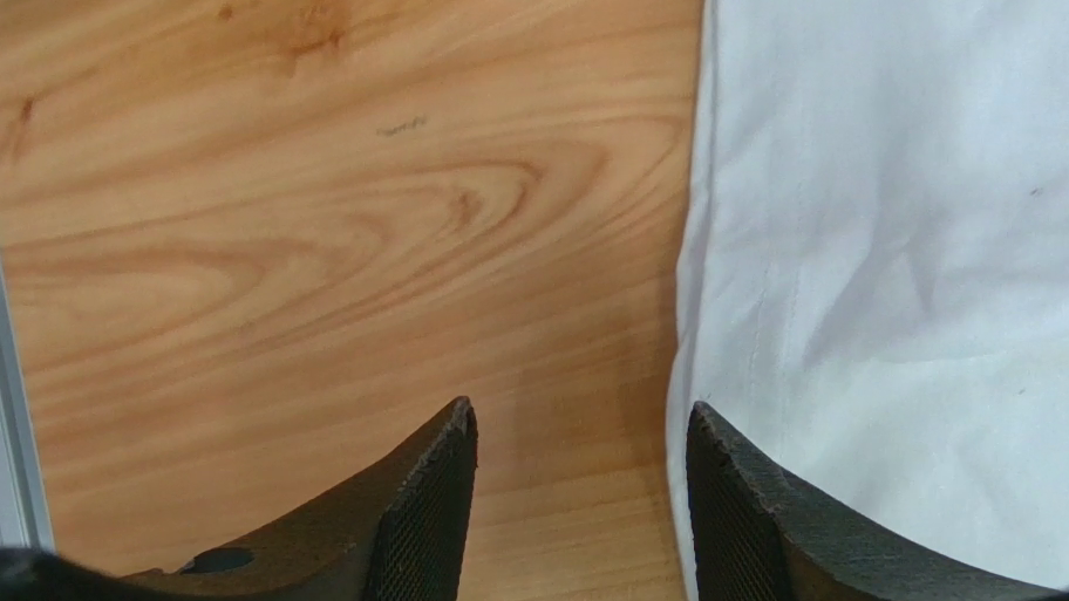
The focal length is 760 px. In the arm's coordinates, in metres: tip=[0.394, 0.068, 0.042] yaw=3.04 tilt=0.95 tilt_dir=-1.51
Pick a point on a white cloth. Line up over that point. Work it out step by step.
White cloth: pixel (1001, 270)
Going straight down, the gripper lands at: (609, 416)
Error right in the image ≈ 0.086 m
Error up in the image ≈ 0.033 m
Image right, in the arm's axes = (cos(yaw), sin(yaw)) = (cos(3.04), sin(3.04)) = (-0.995, 0.101)
Image up, in the arm's axes = (-sin(yaw), cos(yaw)) = (-0.101, -0.995)
Move = error right × image right + error up × image up = 0.086 × (-0.995, 0.101) + 0.033 × (-0.101, -0.995) = (-0.089, -0.024) m
New position = tip + move = (0.394, 0.068) + (-0.089, -0.024) = (0.305, 0.044) m
Distance to move = √((-0.089)² + (-0.024)²) = 0.092 m
Lined up to begin with (within 0.02 m)? 0.092 ≥ 0.02, so no
